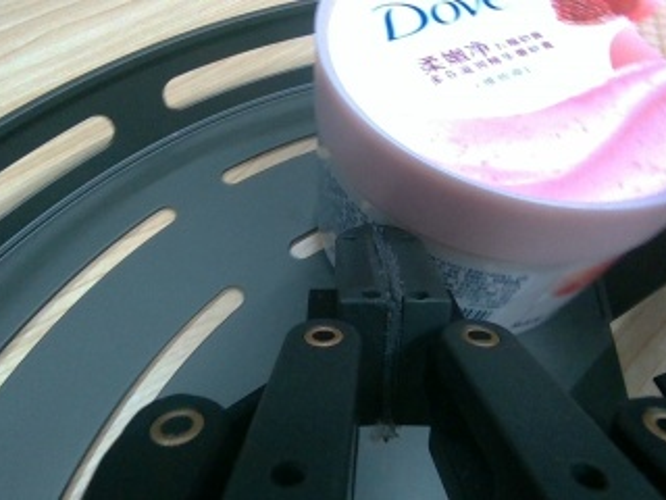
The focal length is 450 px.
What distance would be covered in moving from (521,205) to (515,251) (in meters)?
0.014

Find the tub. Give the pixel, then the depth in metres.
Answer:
(540, 115), 0.096 metres

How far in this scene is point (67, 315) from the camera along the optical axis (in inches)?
5.49

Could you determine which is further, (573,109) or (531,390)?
(573,109)

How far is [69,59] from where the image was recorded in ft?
0.653

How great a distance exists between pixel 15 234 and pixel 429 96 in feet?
0.463

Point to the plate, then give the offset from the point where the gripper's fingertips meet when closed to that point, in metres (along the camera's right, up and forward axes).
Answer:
(103, 292), offset (-0.083, -0.006, 0.031)

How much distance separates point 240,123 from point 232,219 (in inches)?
1.75

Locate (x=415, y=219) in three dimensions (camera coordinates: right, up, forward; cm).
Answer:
(1.6, 0.6, 8.8)

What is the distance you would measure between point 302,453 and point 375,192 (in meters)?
0.053

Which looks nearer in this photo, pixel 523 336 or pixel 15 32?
pixel 523 336

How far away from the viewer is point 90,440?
4.84 inches

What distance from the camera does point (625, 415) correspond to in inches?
2.25

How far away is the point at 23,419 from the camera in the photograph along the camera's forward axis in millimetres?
125

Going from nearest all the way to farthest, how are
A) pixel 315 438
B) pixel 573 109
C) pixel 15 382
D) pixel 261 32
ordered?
pixel 315 438
pixel 573 109
pixel 15 382
pixel 261 32

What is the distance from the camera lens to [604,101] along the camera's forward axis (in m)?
0.098

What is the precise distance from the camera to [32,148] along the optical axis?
0.453 ft

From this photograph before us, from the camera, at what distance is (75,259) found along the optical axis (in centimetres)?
14.9

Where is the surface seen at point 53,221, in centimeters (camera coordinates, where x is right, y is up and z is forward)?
(-9.6, 1.0, 15.4)
